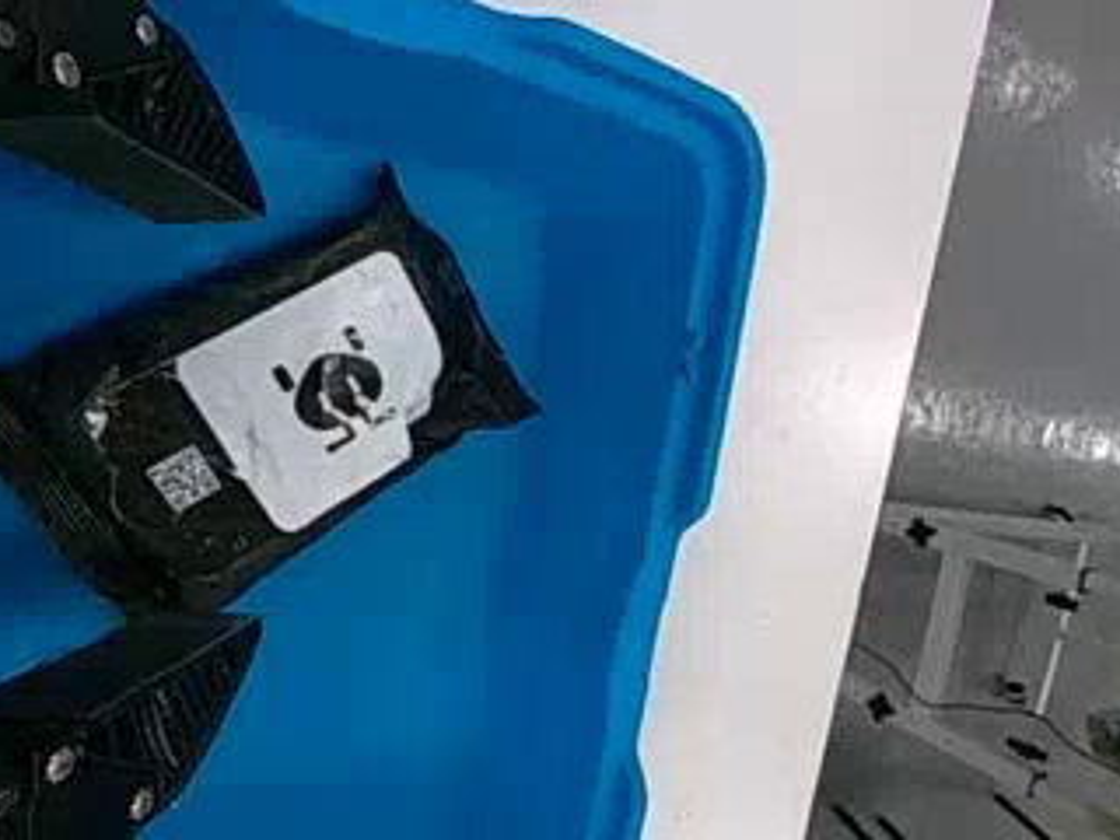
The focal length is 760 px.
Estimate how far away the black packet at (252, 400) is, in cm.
20.5
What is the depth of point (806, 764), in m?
0.391
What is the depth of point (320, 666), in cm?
25.3
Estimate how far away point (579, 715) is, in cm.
24.2
